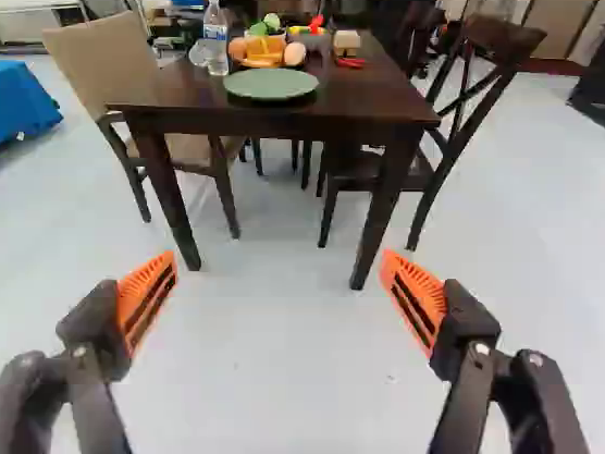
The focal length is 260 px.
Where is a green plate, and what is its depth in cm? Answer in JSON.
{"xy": [258, 84], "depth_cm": 70.3}
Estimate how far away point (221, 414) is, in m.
0.742
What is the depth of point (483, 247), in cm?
117.8
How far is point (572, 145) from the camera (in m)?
1.917
